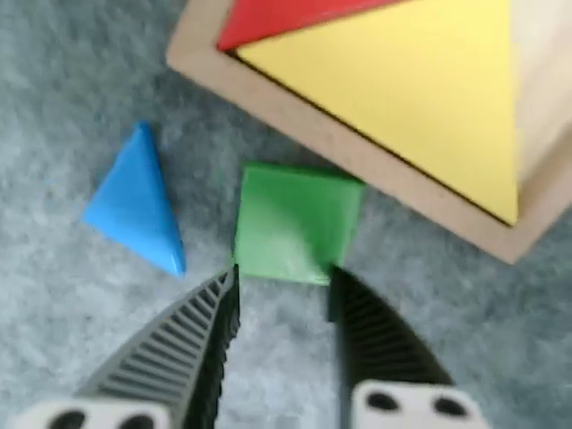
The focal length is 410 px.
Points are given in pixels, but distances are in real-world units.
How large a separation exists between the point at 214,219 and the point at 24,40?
0.218 ft

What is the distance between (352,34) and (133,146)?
61 mm

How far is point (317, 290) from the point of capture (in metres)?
0.137

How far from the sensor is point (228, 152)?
114 millimetres

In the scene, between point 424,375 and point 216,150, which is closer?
point 424,375

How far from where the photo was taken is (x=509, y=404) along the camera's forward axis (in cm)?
17.9

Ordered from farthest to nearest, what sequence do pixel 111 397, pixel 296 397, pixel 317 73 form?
pixel 296 397 → pixel 317 73 → pixel 111 397

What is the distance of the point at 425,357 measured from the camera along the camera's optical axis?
0.277ft

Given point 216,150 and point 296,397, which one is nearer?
point 216,150

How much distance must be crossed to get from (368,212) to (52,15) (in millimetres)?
98

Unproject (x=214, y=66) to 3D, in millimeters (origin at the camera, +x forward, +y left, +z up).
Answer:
(97, 15, 34)

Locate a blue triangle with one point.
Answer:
(137, 201)

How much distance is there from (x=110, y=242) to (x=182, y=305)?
39 millimetres

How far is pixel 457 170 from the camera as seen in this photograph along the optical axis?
0.110 metres

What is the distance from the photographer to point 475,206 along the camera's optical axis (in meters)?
0.117

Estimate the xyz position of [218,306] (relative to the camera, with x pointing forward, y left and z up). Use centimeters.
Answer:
(10.1, 1.4, -2.4)

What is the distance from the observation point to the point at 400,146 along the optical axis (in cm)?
10.6

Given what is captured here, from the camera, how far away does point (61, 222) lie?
122mm
